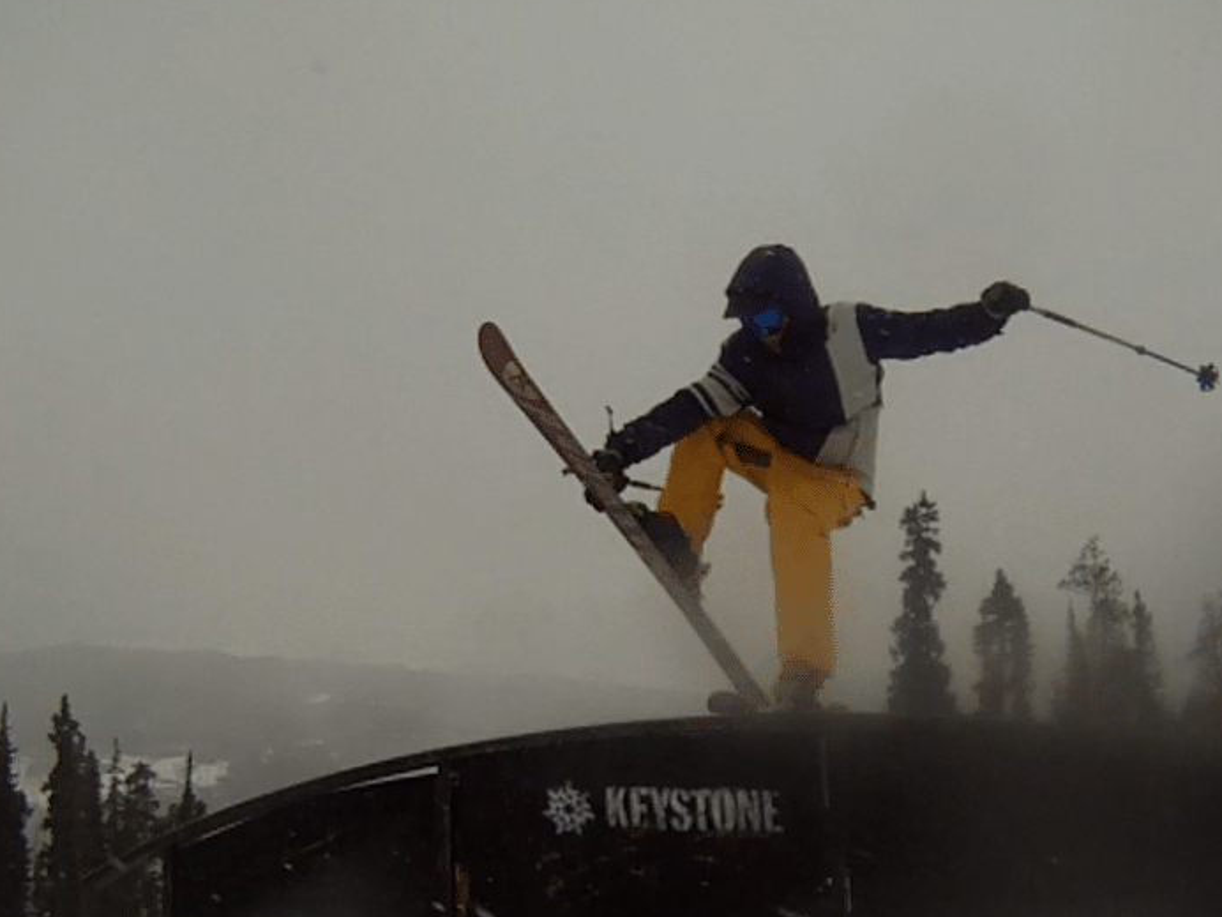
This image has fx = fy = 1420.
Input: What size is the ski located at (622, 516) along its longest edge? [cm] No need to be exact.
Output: 164 cm
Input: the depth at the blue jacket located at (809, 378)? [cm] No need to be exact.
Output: 476 cm
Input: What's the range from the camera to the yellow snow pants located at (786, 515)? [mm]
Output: 4814 mm
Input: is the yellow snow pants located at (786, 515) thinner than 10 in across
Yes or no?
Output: no
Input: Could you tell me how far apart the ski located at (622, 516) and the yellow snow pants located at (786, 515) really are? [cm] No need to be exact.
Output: 56 cm
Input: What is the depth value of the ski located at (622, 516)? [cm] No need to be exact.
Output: 482 cm
